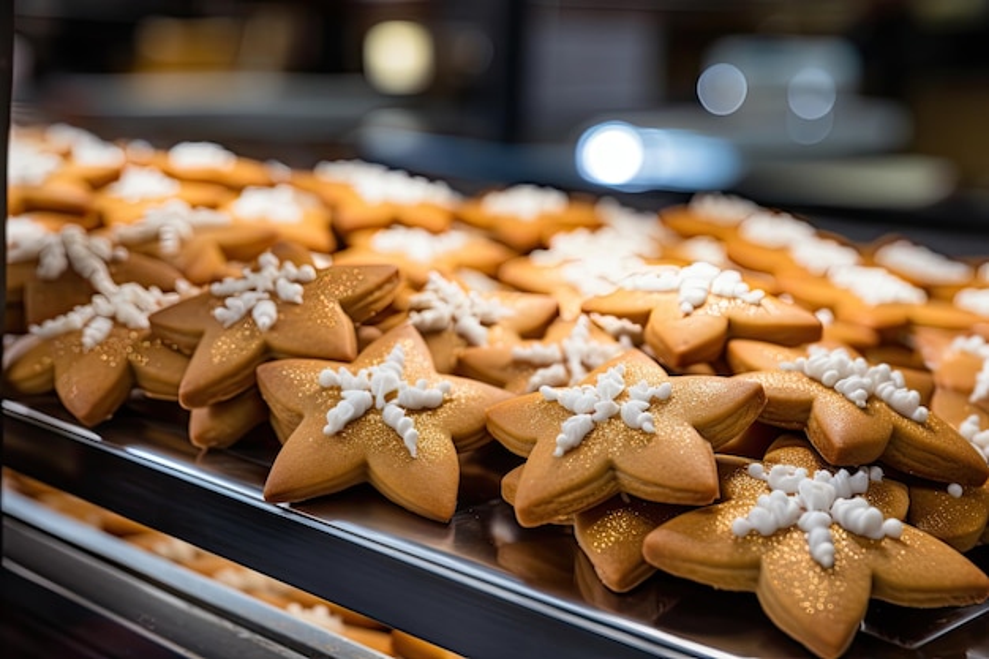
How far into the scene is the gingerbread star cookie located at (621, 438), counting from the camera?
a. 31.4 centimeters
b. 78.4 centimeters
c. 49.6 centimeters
c.
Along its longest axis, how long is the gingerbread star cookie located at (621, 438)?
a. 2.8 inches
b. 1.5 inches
a.
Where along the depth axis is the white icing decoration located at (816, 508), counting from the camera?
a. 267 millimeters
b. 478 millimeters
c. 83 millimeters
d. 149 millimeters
b.
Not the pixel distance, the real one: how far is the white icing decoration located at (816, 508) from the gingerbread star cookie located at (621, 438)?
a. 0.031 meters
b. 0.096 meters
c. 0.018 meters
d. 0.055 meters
d.
